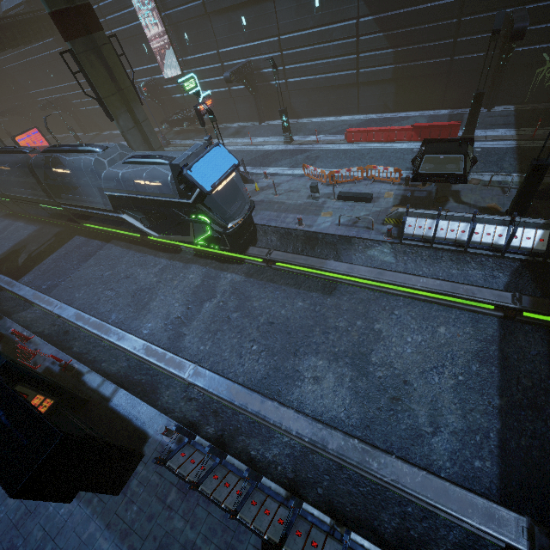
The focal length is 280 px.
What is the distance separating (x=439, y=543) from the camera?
6.50 m

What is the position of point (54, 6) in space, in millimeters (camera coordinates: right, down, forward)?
(-10239, -12474, 12773)

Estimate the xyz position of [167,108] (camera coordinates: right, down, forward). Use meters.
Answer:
(-11.94, -18.41, 30.44)

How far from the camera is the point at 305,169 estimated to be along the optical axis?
1842 centimetres

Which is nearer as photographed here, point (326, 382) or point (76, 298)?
point (326, 382)

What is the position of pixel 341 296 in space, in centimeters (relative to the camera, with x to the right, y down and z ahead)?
(295, 97, 1219)

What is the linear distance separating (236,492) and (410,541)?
4.26 m

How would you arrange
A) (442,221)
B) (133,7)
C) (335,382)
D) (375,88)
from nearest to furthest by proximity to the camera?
(335,382) → (442,221) → (375,88) → (133,7)

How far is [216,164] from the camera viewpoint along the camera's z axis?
1175cm

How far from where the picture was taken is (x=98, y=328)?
13180mm

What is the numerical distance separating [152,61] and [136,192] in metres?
23.0

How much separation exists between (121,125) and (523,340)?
22.1 meters

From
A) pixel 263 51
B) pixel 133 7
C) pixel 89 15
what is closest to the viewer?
pixel 89 15

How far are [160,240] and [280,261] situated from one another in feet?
30.2

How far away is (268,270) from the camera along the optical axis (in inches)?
564

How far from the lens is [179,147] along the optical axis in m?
27.2

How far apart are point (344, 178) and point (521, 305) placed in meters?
10.9

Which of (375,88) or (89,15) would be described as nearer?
(89,15)

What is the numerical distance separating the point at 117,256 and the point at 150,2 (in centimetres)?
2246

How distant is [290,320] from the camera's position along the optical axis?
471 inches

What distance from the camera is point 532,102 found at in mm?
17734

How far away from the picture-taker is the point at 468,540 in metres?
6.55
